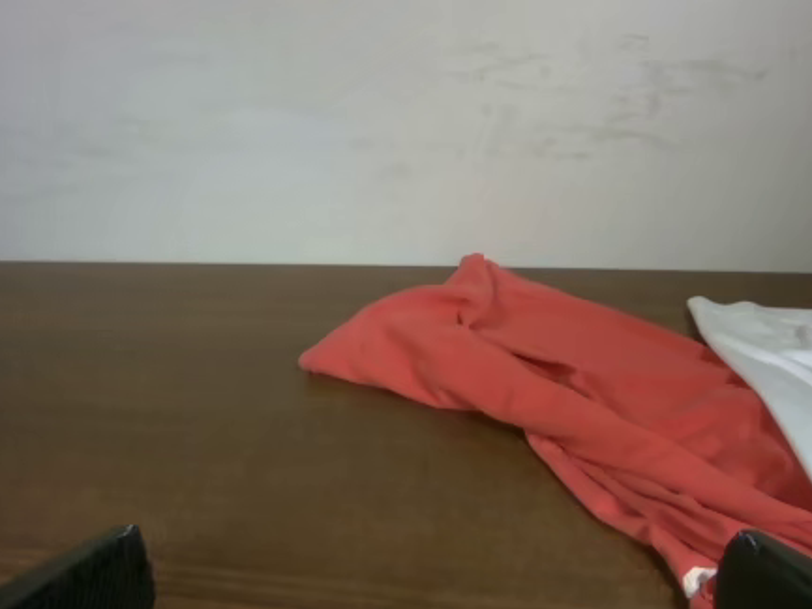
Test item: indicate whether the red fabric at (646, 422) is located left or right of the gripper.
Looks like right.
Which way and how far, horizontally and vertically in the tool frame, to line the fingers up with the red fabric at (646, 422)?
It's 0.133 meters right and 0.139 meters down.
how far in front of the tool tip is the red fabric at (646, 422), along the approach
0.256 meters from the fingertips.
